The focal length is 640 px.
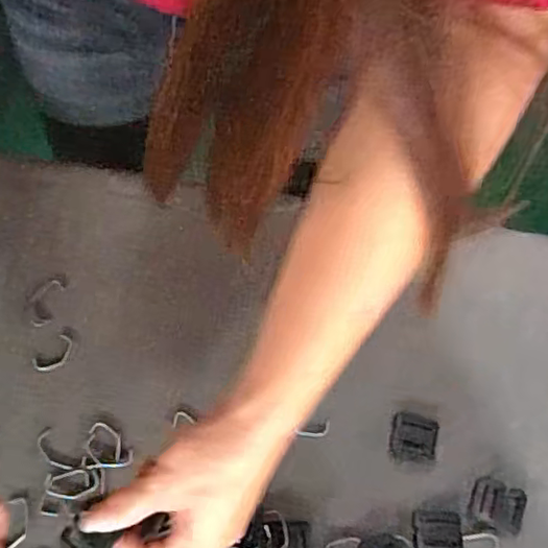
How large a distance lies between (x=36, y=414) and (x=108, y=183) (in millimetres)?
193

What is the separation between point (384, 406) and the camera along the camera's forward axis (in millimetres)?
457

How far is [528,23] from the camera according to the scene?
0.893ft

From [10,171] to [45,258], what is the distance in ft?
0.28

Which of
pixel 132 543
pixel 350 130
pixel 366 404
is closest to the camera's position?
pixel 350 130

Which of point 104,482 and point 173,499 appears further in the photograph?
point 104,482

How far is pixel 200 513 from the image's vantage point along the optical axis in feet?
1.05

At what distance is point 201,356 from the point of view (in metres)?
0.45

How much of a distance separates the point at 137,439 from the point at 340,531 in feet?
0.49

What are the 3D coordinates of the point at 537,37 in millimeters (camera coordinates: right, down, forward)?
(102, -92, 276)

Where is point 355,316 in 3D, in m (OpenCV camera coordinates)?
(0.038, 0.021, 0.309)

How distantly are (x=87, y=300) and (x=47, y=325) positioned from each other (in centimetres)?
3.5

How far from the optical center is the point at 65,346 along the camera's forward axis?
1.478ft

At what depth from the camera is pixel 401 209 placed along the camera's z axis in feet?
0.96

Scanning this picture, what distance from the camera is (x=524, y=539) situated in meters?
0.43

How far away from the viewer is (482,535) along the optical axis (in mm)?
426

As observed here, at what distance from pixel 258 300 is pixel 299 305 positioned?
145 millimetres

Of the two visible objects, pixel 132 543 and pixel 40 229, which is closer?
pixel 132 543

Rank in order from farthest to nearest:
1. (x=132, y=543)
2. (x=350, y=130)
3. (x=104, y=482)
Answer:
(x=104, y=482) > (x=132, y=543) > (x=350, y=130)

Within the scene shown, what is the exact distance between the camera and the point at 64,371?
0.44 meters

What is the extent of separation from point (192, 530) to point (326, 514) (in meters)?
0.12

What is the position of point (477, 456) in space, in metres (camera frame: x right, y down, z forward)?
(0.136, 0.125, 0.444)

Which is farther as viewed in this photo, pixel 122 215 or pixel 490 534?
pixel 122 215
